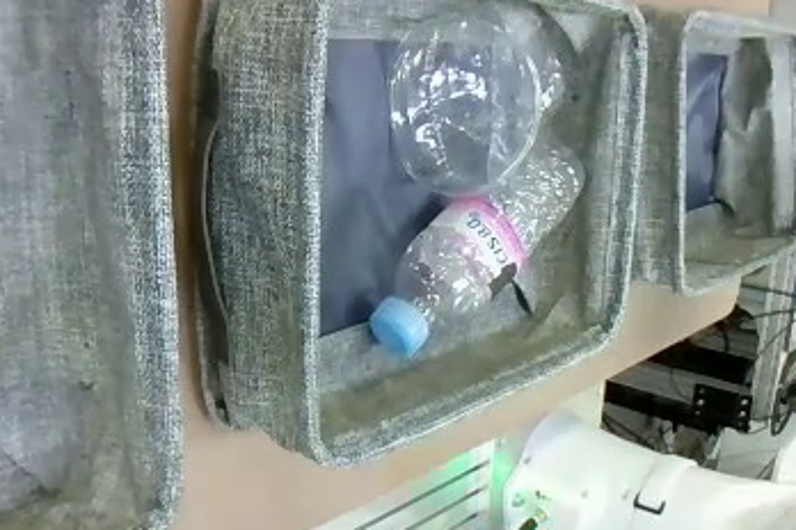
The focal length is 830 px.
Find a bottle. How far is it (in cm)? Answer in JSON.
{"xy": [472, 247], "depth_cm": 45.1}
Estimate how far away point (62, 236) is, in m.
0.295
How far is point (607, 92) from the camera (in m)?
0.501
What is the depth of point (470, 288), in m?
0.457
